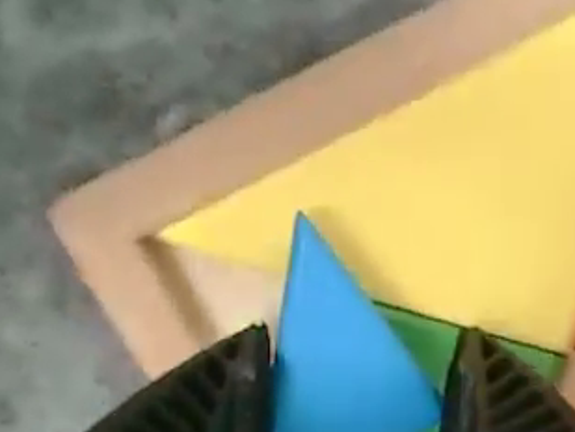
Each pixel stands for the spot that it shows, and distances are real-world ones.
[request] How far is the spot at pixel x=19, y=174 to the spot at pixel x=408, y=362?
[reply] ~6.4 cm
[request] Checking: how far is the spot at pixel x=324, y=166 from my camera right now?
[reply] ~12.5 cm
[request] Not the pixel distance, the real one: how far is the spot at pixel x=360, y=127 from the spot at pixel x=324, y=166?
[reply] ~0.8 cm
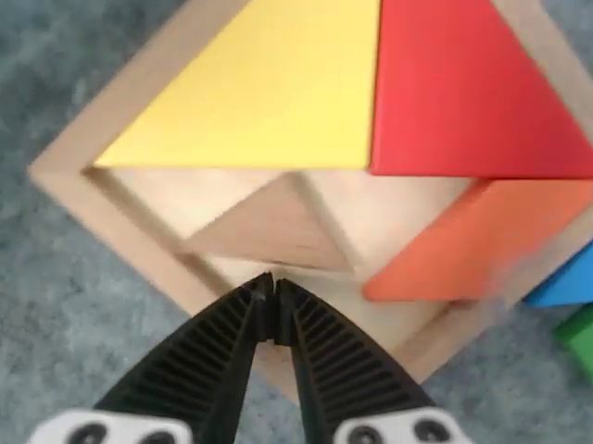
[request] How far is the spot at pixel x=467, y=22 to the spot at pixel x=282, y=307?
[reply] ~8.5 cm
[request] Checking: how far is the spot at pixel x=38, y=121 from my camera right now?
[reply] ~10.8 cm
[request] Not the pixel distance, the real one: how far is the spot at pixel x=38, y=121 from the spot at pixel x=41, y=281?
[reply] ~4.4 cm
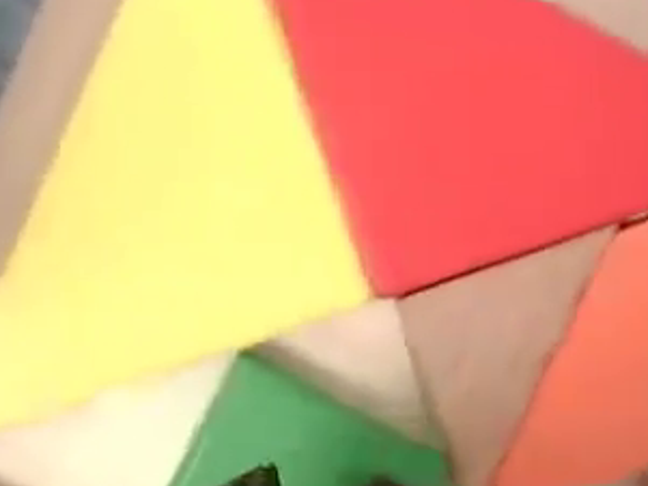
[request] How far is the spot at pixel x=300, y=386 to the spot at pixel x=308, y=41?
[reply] ~4.9 cm
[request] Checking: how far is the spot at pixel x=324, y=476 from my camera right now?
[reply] ~13.9 cm
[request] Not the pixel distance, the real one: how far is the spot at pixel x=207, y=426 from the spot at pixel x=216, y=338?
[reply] ~1.3 cm
